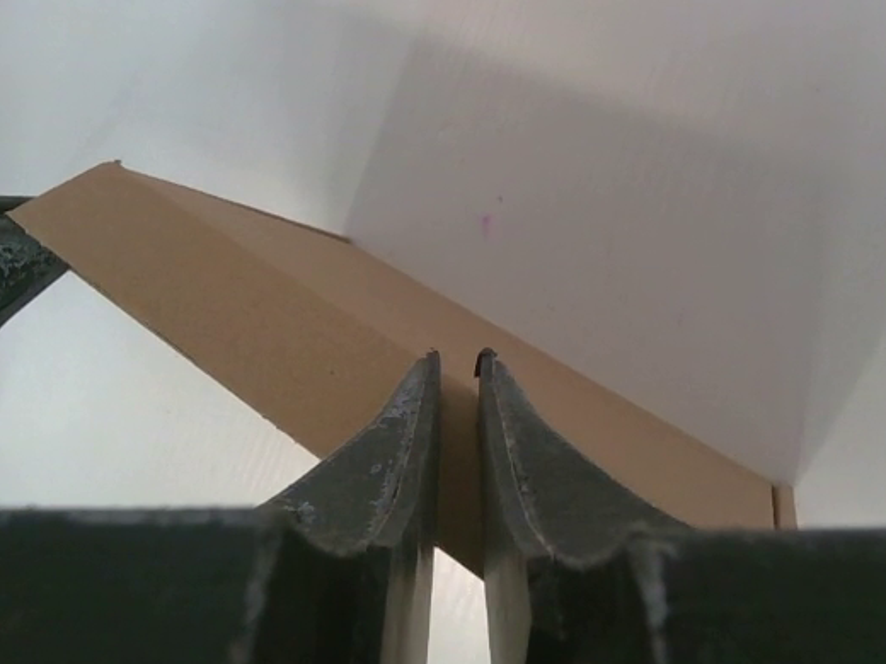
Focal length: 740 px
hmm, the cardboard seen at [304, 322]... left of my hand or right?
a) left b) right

a

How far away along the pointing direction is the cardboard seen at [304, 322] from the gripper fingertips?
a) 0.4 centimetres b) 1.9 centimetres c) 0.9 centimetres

b

